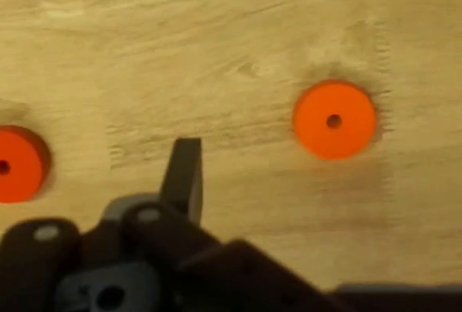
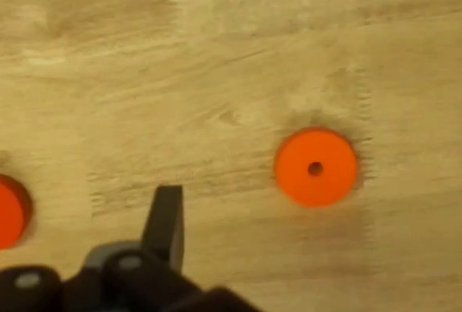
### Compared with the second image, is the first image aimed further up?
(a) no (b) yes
(a)

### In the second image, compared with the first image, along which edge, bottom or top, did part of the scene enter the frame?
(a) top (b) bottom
(a)

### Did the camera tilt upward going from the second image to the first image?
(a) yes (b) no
(b)

